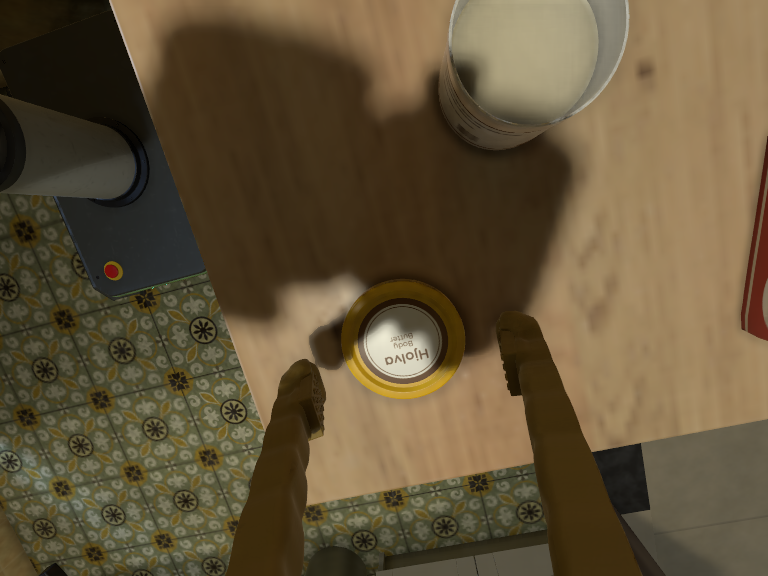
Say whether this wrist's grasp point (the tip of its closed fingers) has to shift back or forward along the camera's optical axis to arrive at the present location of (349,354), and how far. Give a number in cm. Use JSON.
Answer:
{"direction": "forward", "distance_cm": 2.4}

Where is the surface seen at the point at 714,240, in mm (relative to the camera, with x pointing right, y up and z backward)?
(175, 25, -179)

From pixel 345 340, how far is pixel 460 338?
64 mm

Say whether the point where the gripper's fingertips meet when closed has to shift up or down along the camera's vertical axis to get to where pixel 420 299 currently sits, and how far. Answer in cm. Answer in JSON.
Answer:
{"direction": "up", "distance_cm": 2.9}

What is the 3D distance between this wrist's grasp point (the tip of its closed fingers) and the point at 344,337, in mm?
41

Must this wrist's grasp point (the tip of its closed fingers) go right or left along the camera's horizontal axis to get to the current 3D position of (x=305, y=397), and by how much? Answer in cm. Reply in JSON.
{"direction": "left", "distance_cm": 4.3}

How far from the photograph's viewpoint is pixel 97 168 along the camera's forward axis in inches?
26.54

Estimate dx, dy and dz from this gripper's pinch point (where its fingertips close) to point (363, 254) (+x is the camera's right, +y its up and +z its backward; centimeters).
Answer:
(-2.3, 5.4, -2.1)

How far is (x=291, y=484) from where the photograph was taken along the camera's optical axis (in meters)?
0.09

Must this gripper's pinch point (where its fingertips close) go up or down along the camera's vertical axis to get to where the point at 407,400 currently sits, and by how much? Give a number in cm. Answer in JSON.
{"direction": "down", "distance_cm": 3.3}

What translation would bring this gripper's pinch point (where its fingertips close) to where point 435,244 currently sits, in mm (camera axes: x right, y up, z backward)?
(17, 59, -18)

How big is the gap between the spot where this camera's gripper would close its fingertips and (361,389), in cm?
5.2

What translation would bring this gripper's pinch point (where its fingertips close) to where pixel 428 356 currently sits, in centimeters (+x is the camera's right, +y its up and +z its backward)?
(1.3, -0.3, -2.3)

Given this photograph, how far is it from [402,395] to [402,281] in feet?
0.22

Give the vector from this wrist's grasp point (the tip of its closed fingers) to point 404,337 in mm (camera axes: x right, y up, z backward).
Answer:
(0, 8, -21)

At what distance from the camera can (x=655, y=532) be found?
1165 millimetres

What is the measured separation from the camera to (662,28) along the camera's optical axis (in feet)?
0.53

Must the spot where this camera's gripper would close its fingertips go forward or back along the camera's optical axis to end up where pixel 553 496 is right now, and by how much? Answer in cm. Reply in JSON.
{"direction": "back", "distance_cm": 10.3}

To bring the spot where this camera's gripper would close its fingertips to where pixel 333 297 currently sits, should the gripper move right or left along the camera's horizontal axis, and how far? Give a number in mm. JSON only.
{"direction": "left", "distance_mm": 41}
